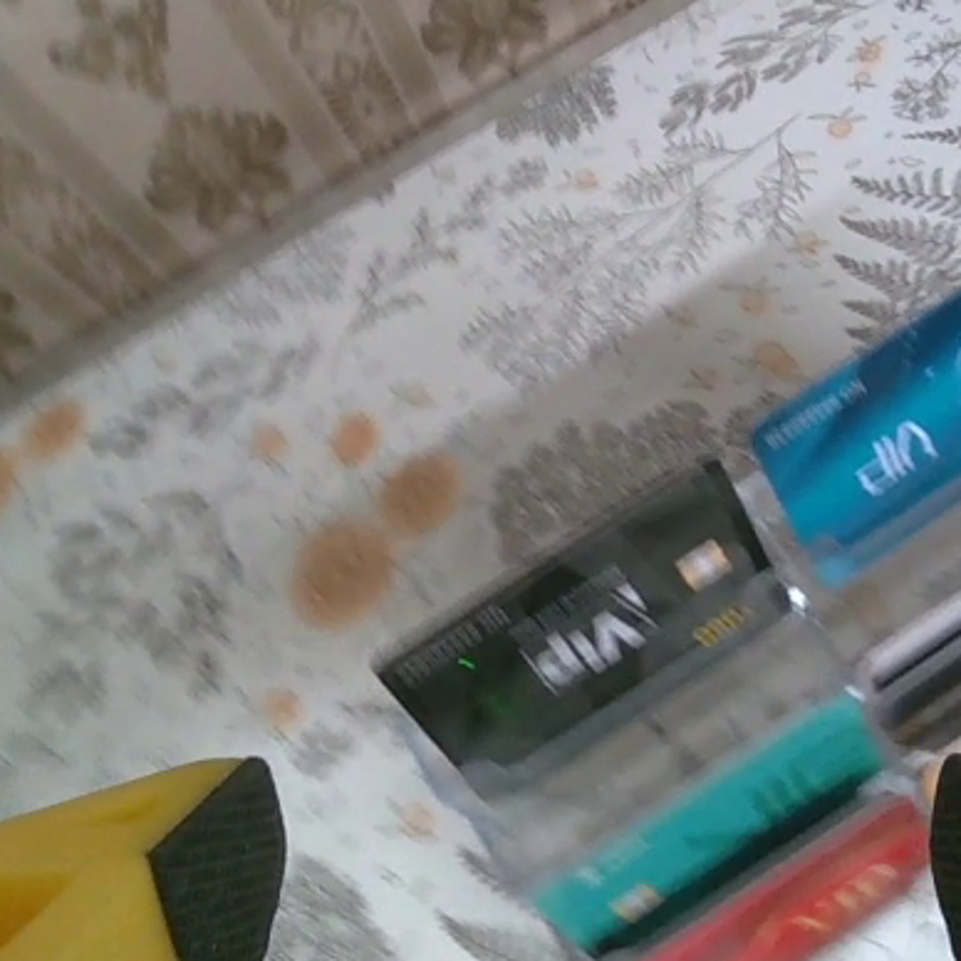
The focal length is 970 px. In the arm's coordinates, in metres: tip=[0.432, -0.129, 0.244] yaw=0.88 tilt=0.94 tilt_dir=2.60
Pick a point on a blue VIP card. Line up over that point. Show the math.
Blue VIP card: at (915, 412)
Spot straight below the gripper: (740, 885)
Error right in the image ≈ 0.055 m
Error up in the image ≈ 0.105 m
Image right, in the arm's axes = (cos(yaw), sin(yaw)) = (cos(0.88), sin(0.88)) = (0.637, 0.771)
Image up, in the arm's axes = (-sin(yaw), cos(yaw)) = (-0.771, 0.637)
Move = error right · image right + error up · image up = 0.055 · (0.637, 0.771) + 0.105 · (-0.771, 0.637) = (-0.046, 0.109) m
Goal = tip + move = (0.432, -0.129) + (-0.046, 0.109) = (0.386, -0.020) m
Length of the move = √((-0.046)² + 0.109²) = 0.118 m
Lined up already (within 0.02 m)? 0.118 ≥ 0.02, so no
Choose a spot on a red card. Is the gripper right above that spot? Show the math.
Red card: at (751, 942)
Spot straight below the gripper: (740, 885)
Error right in the image ≈ 0.000 m
Error up in the image ≈ -0.013 m
Image right, in the arm's axes = (cos(yaw), sin(yaw)) = (cos(0.88), sin(0.88)) = (0.637, 0.771)
Image up, in the arm's axes = (-sin(yaw), cos(yaw)) = (-0.771, 0.637)
Move = error right · image right + error up · image up = 0.000 · (0.637, 0.771) + (-0.013) · (-0.771, 0.637) = (0.010, -0.008) m
Goal = tip + move = (0.432, -0.129) + (0.010, -0.008) = (0.442, -0.137) m
Length of the move = √(0.010² + (-0.008)²) = 0.013 m
Lined up (within 0.02 m)? 0.013 < 0.02, so yes
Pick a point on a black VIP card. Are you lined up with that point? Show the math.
Black VIP card: at (662, 590)
Spot straight below the gripper: (740, 885)
Error right in the image ≈ -0.011 m
Error up in the image ≈ 0.064 m
Image right, in the arm's axes = (cos(yaw), sin(yaw)) = (cos(0.88), sin(0.88)) = (0.637, 0.771)
Image up, in the arm's axes = (-sin(yaw), cos(yaw)) = (-0.771, 0.637)
Move = error right · image right + error up · image up = -0.011 · (0.637, 0.771) + 0.064 · (-0.771, 0.637) = (-0.056, 0.032) m
Goal = tip + move = (0.432, -0.129) + (-0.056, 0.032) = (0.376, -0.097) m
Length of the move = √((-0.056)² + 0.032²) = 0.064 m
Lined up (within 0.02 m)? 0.064 ≥ 0.02, so no
